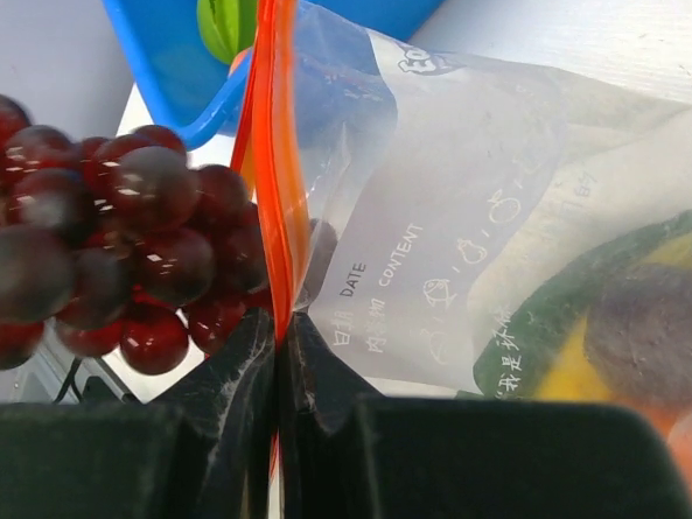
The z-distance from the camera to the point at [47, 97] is 573 mm.
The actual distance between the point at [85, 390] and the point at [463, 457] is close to 636 mm.
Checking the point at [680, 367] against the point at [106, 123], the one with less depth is the point at [680, 367].
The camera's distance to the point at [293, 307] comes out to 129 mm.
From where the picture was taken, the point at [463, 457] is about 34 mm away.
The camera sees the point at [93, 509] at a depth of 29 mm.
